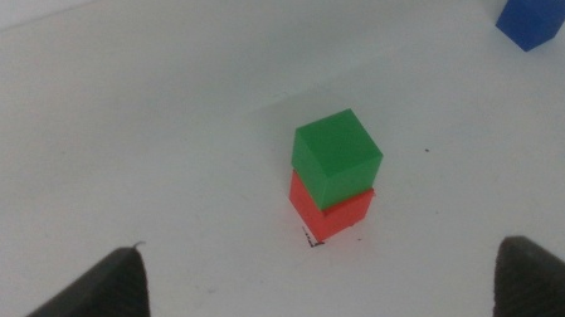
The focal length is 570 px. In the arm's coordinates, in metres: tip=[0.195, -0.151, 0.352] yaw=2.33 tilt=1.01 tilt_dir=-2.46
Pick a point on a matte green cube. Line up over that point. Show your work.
Matte green cube: pixel (336, 157)
Where the gripper would land: below the picture
Gap right in the picture ≈ 0.046 m
Gap up in the picture ≈ 0.188 m
Picture right, in the arm's axes = (cos(yaw), sin(yaw)) = (cos(2.33), sin(2.33)) = (-0.688, 0.725)
Picture up, in the arm's axes = (-sin(yaw), cos(yaw)) = (-0.725, -0.688)
Move = gap right × picture right + gap up × picture up = 0.046 × (-0.688, 0.725) + 0.188 × (-0.725, -0.688) = (-0.168, -0.096) m
Target = tip + move = (0.195, -0.151) + (-0.168, -0.096) = (0.027, -0.247) m
Length of the move = √((-0.168)² + (-0.096)²) = 0.193 m
Lined up already (within 0.02 m)? 0.193 ≥ 0.02, so no
